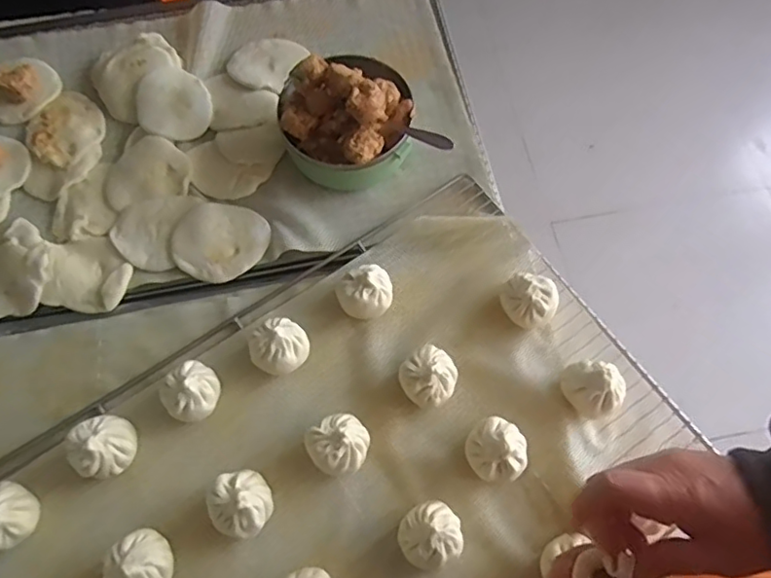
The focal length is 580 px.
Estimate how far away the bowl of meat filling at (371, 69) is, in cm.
62.3
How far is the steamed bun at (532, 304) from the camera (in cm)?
56.4
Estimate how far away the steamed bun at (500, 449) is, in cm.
51.5
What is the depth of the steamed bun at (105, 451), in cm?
51.2
